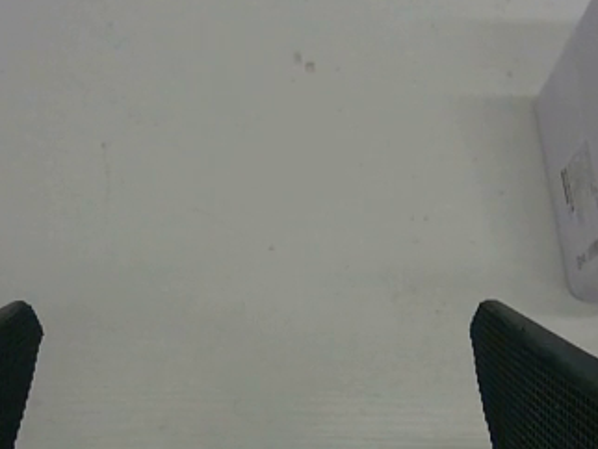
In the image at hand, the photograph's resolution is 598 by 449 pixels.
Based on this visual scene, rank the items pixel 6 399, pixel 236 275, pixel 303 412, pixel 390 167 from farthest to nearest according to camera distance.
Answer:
pixel 390 167 → pixel 236 275 → pixel 303 412 → pixel 6 399

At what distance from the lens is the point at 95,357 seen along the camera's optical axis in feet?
1.292

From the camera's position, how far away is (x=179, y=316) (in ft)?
1.332

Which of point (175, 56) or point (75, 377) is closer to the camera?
point (75, 377)

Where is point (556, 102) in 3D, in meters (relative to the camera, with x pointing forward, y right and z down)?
(0.439, 0.155, -0.073)

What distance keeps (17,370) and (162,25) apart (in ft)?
1.287

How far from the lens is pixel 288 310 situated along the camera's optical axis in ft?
1.347

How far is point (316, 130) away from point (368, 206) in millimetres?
61

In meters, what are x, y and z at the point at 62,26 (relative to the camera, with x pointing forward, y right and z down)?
(0.484, -0.159, -0.133)

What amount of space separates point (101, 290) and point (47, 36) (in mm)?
186

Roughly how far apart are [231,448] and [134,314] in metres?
0.092

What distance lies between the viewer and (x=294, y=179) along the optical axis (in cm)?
44.5

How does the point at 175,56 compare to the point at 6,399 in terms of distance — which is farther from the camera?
the point at 175,56

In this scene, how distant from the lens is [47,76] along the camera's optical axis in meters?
0.467

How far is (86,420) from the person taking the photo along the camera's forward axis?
380 millimetres

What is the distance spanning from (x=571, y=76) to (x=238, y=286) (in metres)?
0.225

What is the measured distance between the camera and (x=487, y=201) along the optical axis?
1.463ft

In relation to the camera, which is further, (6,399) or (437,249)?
(437,249)

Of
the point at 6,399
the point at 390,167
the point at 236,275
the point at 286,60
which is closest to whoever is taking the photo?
the point at 6,399

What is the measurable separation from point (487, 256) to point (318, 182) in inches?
4.34

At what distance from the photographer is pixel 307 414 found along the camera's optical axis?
387mm

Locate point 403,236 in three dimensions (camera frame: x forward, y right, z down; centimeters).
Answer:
(43.3, 6.2, 0.7)

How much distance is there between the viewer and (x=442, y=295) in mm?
419
